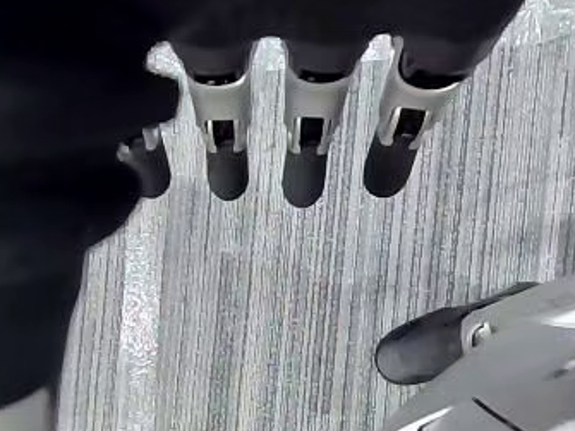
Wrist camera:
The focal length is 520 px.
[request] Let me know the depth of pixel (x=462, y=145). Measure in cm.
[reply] 60.3 cm.
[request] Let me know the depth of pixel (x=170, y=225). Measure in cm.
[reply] 63.9 cm.
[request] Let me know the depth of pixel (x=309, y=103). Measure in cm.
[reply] 15.3 cm.
